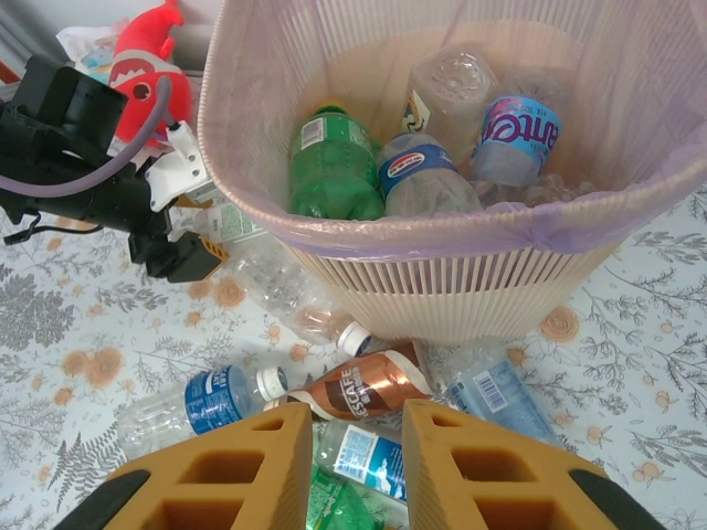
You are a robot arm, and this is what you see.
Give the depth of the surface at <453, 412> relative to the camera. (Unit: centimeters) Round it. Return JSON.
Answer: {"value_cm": 8}
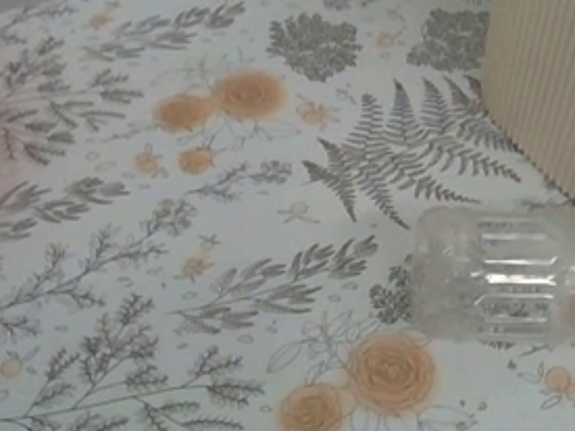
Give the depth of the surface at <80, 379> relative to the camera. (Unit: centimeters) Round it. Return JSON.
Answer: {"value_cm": 38}
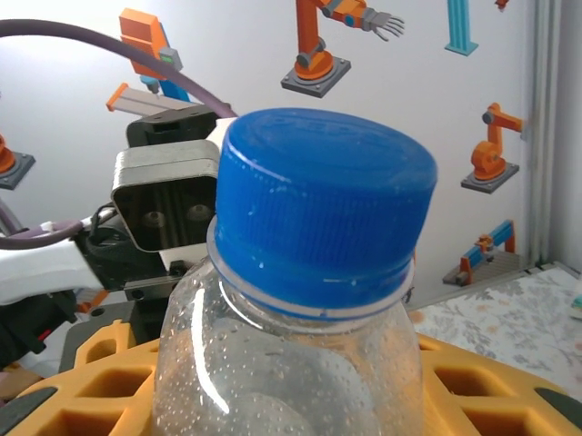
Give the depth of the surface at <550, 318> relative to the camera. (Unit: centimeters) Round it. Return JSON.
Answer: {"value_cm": 65}
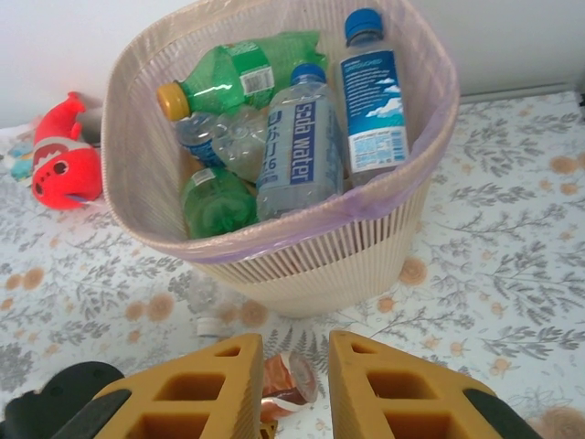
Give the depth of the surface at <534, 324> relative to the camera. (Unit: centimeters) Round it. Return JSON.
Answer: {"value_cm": 41}
